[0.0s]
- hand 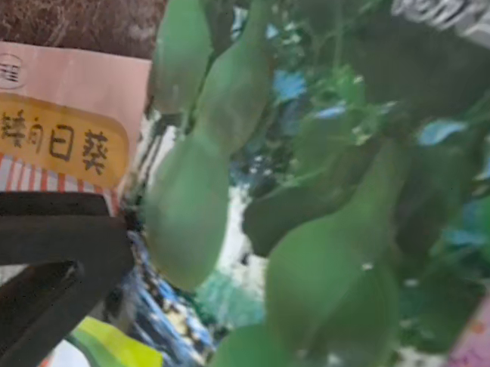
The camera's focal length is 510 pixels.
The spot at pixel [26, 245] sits 0.128 metres from the camera.
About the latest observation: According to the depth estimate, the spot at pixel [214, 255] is 0.131 metres from the camera.
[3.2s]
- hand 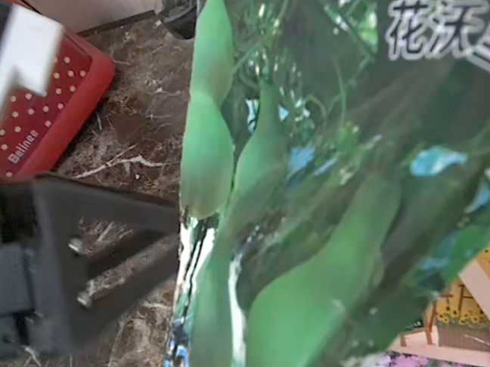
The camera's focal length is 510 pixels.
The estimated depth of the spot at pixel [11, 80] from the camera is 0.227 metres.
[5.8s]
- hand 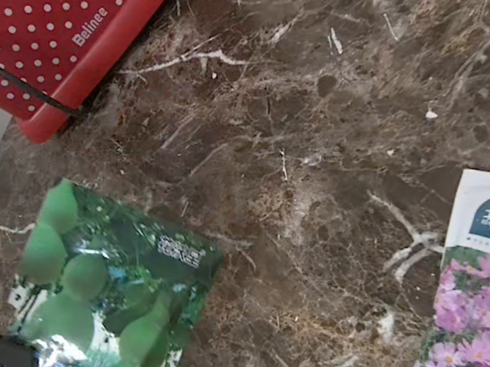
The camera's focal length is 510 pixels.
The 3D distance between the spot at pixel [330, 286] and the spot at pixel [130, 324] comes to 0.118 metres.
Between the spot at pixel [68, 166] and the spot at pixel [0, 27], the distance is 0.138 metres.
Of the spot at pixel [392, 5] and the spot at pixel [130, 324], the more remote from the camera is the spot at pixel [392, 5].
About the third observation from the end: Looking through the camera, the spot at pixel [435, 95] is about 0.099 metres away.
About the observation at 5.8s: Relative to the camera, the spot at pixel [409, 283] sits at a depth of 0.273 metres.
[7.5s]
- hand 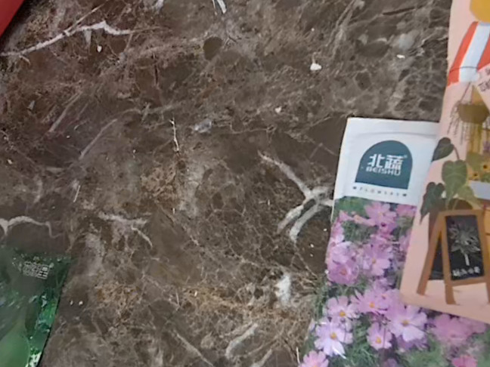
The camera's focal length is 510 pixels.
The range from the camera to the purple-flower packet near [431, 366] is 0.205 metres.
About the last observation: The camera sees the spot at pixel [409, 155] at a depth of 0.242 metres.
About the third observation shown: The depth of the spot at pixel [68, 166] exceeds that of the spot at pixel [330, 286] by 0.242 metres.
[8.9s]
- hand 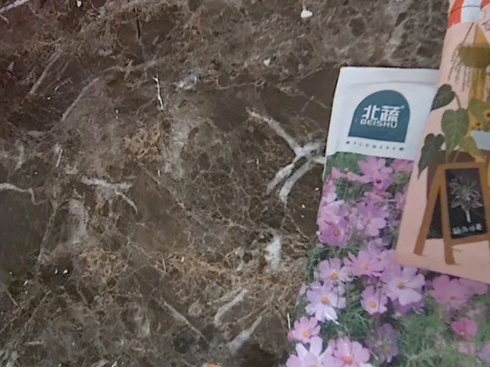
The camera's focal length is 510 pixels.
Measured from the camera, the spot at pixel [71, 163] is 0.354 metres away.
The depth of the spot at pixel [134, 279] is 0.292 metres.
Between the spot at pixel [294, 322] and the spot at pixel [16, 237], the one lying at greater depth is the spot at pixel [16, 237].
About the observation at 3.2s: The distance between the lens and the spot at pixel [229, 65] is 0.133 metres.
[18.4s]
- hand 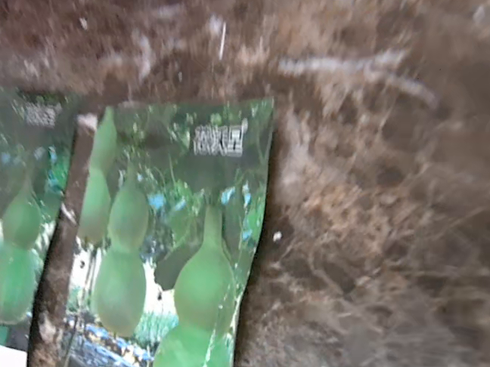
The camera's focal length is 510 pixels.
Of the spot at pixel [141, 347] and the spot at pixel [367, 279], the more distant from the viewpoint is the spot at pixel [141, 347].
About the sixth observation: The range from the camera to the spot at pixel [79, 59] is 0.275 metres.
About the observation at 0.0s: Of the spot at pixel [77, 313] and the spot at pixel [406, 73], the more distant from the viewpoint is the spot at pixel [77, 313].
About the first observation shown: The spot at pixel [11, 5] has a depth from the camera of 0.244 metres.
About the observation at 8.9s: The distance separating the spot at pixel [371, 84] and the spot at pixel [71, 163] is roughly 0.215 metres.
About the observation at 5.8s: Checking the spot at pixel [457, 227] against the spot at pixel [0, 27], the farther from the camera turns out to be the spot at pixel [0, 27].
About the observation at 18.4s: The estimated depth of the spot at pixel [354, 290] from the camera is 0.159 metres.
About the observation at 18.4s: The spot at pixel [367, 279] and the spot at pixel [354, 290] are 0.006 metres apart.
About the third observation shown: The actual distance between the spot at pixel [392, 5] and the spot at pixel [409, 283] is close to 0.189 metres.
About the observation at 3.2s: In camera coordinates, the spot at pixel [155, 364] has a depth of 0.421 metres.
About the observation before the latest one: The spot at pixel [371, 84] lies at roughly 0.239 metres from the camera.
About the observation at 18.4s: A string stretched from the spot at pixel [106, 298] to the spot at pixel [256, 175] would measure 0.095 metres.
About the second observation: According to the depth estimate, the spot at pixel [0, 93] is 0.225 metres from the camera.
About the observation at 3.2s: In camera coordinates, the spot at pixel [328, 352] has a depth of 0.082 metres.
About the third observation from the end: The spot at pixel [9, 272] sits 0.387 metres from the camera.
